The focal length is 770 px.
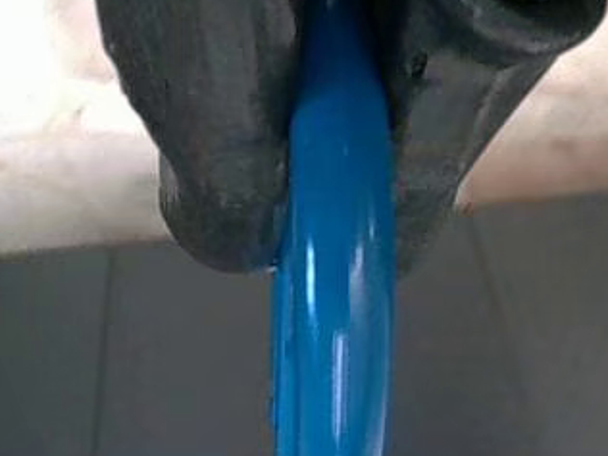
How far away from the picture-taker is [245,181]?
0.233 feet

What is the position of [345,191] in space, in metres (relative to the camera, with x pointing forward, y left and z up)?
(0.062, -0.003, 0.003)

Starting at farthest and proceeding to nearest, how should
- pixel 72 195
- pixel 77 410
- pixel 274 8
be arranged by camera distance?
1. pixel 72 195
2. pixel 77 410
3. pixel 274 8

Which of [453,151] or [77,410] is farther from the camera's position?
[77,410]

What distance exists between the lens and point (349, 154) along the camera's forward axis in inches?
2.45

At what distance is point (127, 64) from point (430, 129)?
0.026m

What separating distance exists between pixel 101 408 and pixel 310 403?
66.1 cm

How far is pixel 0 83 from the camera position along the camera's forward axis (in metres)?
0.958

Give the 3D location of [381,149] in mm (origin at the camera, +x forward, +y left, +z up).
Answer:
(63, -6, 6)

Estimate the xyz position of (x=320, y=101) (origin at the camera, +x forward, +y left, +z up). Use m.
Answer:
(0.063, -0.001, 0.010)

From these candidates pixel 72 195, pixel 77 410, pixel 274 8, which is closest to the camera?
pixel 274 8

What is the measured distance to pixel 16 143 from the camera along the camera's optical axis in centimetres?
102.2

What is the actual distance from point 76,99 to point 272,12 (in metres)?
0.982

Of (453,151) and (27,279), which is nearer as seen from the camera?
(453,151)

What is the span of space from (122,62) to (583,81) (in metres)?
1.062

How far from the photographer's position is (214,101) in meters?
0.063

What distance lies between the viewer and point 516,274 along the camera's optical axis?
78.3 centimetres

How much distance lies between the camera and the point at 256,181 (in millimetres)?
71

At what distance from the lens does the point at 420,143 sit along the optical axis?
0.069m

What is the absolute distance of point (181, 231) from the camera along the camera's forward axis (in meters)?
0.086

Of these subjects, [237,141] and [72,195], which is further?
[72,195]
